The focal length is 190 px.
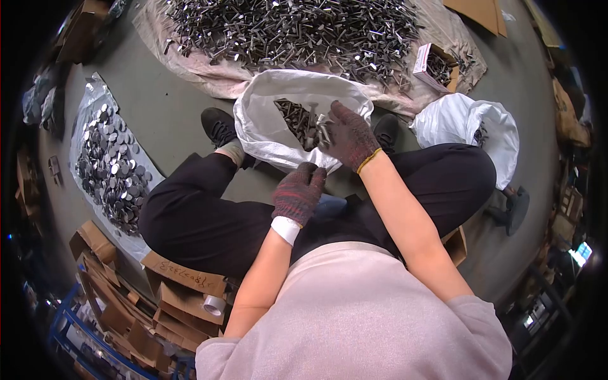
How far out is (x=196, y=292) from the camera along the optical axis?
2.197 ft

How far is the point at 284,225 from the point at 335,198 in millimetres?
225

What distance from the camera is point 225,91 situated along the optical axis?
0.50m

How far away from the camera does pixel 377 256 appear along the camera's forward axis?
299 millimetres

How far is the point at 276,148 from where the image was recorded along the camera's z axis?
0.38 meters

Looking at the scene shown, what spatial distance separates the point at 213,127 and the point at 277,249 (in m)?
0.43

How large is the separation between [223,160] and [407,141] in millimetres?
595

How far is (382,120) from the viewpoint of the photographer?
55.1cm

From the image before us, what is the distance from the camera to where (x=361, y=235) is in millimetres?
362

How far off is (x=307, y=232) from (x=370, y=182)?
6.08 inches

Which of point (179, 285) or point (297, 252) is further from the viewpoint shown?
point (179, 285)

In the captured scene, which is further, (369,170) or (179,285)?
(179,285)

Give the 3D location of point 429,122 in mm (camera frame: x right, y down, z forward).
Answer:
(410, -235, 525)

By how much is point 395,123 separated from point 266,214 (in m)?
0.48

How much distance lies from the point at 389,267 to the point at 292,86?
1.224 ft

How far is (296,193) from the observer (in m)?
0.33

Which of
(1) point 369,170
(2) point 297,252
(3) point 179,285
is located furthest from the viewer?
(3) point 179,285

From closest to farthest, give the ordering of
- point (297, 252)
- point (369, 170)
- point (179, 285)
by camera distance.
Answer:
point (369, 170) < point (297, 252) < point (179, 285)

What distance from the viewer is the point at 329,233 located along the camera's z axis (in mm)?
369

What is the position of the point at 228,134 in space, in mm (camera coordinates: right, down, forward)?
(-221, -165, 497)

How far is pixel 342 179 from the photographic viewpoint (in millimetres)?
629

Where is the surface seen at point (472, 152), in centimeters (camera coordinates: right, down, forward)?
(29.5, -7.2, 24.7)
